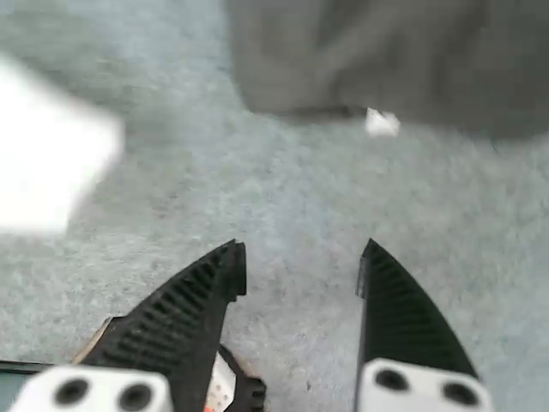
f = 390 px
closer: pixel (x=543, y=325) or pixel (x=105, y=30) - pixel (x=105, y=30)
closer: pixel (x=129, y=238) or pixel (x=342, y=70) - pixel (x=342, y=70)
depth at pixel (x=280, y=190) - 226 mm
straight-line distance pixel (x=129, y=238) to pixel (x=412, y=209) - 172 mm
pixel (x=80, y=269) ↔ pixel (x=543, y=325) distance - 309 mm
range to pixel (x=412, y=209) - 229 mm
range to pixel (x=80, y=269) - 254 mm
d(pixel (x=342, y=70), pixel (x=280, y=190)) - 77 mm
